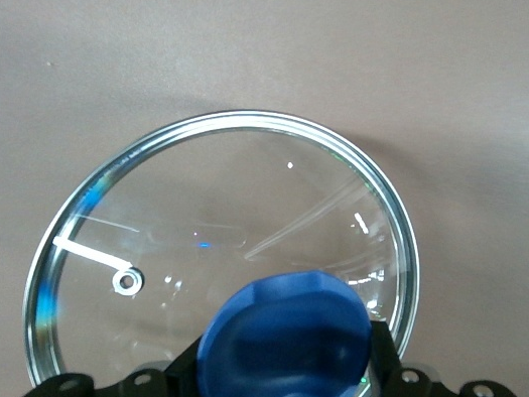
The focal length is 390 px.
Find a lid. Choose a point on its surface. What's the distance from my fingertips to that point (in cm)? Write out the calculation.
Where the fingertips would meet: pixel (298, 354), depth ≈ 16.4 cm
Lid: pixel (222, 202), depth ≈ 26.6 cm
Forward = object depth − fingertip depth = 26.6 − 16.4 = 10.2 cm
Right of the fingertips ≈ -5.8 cm
Down from the fingertips ≈ -6.6 cm
Straight-line distance = √(forward² + right² + down²) = √(10.2² + (-5.8)² + (-6.6)²) = 13.5 cm
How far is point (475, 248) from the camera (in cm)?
27.3
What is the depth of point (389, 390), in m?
0.108
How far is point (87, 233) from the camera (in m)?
0.254
